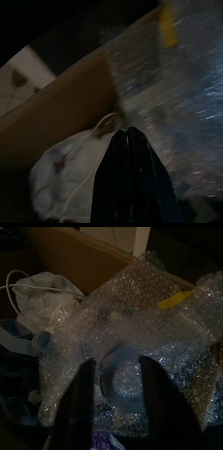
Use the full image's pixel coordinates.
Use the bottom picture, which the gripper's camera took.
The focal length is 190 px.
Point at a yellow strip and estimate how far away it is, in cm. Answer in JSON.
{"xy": [173, 298], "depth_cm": 22.9}
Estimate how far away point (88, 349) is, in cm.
22.1
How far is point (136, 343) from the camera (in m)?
0.20
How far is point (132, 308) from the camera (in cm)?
24.5
